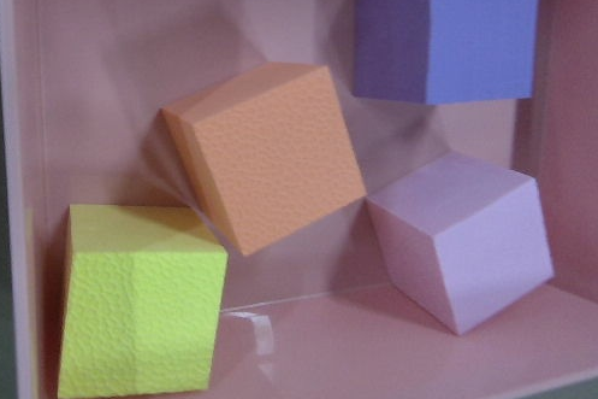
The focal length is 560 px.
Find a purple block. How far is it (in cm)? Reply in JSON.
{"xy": [459, 224], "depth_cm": 27.2}
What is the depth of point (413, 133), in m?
0.321
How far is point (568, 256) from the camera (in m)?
0.353
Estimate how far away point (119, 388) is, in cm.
22.5
